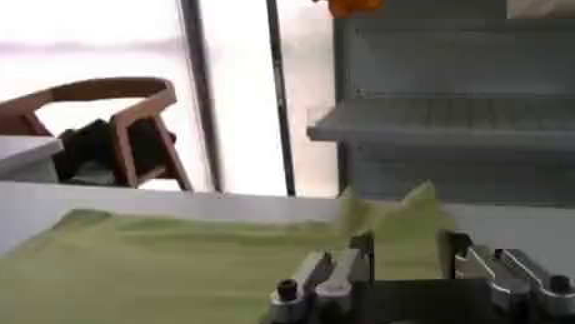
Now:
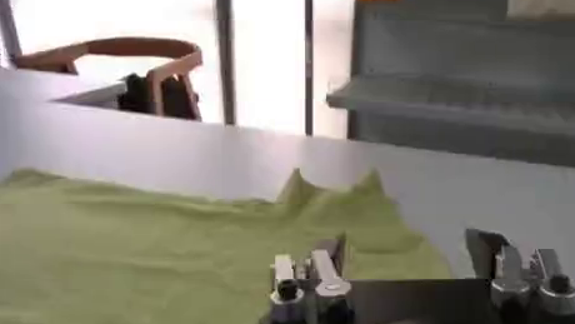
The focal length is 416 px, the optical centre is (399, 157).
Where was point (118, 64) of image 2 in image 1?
[86, 110]
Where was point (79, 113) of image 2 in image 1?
out of view
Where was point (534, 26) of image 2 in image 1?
[536, 27]
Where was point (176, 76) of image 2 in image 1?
[147, 118]
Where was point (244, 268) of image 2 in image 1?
out of view
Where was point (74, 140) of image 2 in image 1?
out of view
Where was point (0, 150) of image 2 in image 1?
out of view
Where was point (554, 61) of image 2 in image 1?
[562, 64]
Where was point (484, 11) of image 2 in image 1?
[478, 15]
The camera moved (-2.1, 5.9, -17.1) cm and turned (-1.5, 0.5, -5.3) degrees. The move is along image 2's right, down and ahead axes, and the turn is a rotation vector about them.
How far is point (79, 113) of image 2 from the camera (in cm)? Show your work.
Same point in image 1: out of view, so can't triangulate
Estimated depth ≈ 73.3 cm
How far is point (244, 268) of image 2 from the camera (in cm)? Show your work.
Same point in image 1: out of view, so can't triangulate
Estimated depth ≈ 36.2 cm
